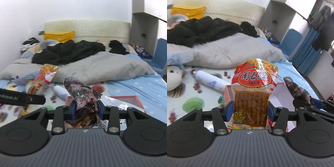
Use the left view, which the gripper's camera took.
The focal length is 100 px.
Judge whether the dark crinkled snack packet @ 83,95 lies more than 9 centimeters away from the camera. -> yes
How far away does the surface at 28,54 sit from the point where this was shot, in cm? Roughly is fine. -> roughly 119 centimeters
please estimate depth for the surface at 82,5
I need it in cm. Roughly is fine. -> roughly 143 centimeters
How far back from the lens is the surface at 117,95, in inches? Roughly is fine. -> roughly 23 inches
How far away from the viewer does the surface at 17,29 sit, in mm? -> roughly 1286 millimeters
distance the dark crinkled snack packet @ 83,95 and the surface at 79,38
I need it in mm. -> roughly 1856 millimeters
